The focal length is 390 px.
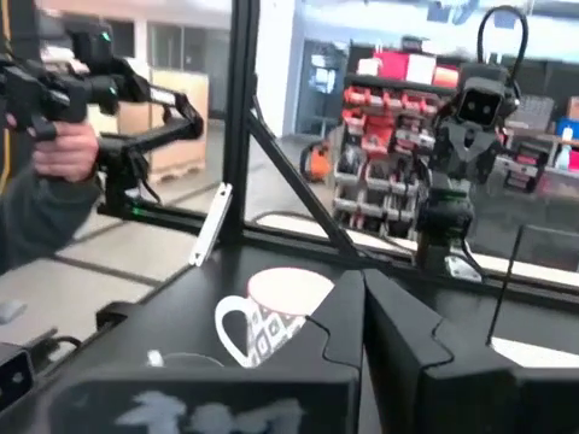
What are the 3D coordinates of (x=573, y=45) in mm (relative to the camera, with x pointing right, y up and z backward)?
(2789, 1691, -3594)

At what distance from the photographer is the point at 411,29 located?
157.50 inches

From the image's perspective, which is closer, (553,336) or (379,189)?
(553,336)

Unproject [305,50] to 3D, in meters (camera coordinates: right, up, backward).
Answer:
(0.192, 1.901, -4.447)

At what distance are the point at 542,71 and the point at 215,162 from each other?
3367 millimetres

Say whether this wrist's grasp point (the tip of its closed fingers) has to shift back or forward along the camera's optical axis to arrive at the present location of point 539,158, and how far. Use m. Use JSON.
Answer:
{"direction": "forward", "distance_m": 0.331}

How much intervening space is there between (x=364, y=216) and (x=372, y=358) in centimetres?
221.8

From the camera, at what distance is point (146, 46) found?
3.997 meters

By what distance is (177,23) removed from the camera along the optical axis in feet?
12.834

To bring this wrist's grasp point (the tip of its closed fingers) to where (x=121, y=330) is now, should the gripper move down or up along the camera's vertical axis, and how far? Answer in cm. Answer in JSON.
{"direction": "down", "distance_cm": 10.8}

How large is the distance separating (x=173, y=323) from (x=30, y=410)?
15.6 centimetres

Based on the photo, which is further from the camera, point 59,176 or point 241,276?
point 59,176

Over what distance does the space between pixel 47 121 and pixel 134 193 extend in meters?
0.212

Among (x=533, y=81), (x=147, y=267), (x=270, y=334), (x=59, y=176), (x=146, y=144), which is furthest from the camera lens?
(x=533, y=81)

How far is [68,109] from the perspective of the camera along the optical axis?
2.019ft

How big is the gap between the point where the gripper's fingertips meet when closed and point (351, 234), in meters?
0.689

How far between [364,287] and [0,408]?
0.368 m

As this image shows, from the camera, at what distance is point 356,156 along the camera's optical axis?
2.243 metres

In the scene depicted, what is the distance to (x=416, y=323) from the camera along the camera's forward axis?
2.76 inches

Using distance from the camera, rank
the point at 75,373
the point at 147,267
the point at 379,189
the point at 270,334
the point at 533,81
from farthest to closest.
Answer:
the point at 533,81, the point at 147,267, the point at 379,189, the point at 75,373, the point at 270,334

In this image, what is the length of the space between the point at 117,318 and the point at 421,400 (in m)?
0.482

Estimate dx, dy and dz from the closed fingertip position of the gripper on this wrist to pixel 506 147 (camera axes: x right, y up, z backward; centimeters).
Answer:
(24.7, 10.5, -35.2)

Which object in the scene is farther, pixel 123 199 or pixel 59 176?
pixel 123 199

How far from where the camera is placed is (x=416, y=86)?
2.005 meters

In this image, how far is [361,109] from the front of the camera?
2197 millimetres

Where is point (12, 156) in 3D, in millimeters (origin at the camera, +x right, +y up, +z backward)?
(-1645, 363, -2458)

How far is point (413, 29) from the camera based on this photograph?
4001 mm
